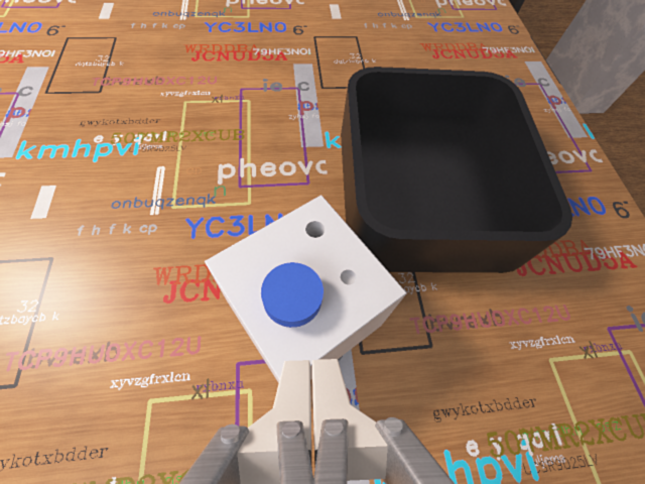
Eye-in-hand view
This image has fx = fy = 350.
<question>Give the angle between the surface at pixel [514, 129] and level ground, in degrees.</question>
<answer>90°.</answer>
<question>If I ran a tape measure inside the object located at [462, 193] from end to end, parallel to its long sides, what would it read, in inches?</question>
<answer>6.5 inches.</answer>
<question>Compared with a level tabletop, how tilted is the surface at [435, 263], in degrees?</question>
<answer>90°.</answer>
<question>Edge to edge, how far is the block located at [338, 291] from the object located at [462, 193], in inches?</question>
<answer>0.7 inches.</answer>
